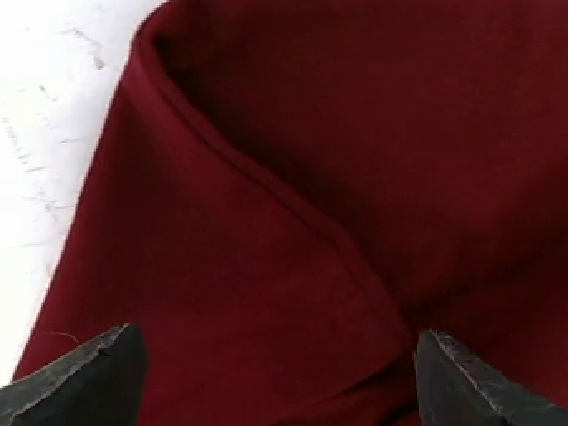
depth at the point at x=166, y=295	17.8 centimetres
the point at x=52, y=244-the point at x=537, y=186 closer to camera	The point at x=537, y=186
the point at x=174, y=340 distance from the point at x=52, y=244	4.7 centimetres
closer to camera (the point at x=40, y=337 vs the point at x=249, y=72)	The point at x=249, y=72
